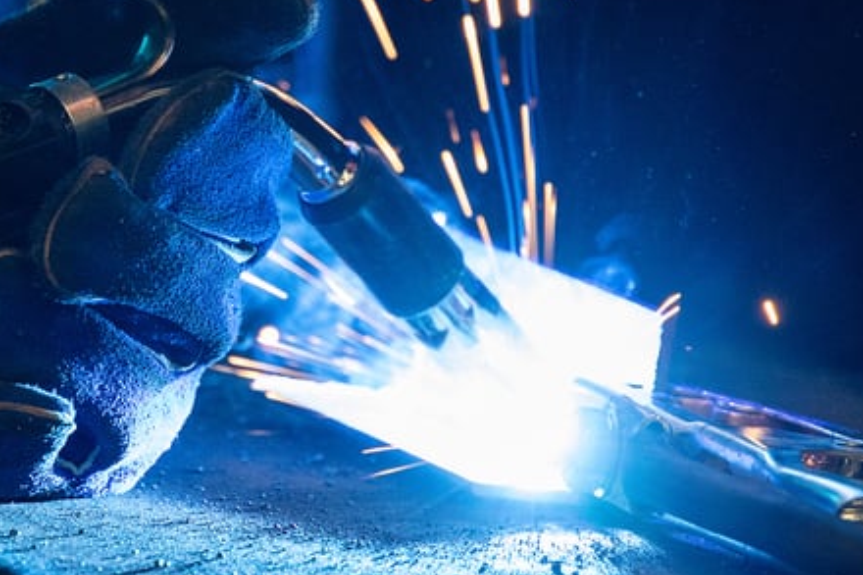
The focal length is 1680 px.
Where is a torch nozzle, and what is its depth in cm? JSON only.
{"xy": [383, 230], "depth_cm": 47.8}
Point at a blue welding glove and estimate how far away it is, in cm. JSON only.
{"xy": [108, 307], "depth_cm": 43.4}
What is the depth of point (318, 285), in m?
0.659
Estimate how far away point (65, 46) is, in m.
0.470
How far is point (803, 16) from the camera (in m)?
0.518
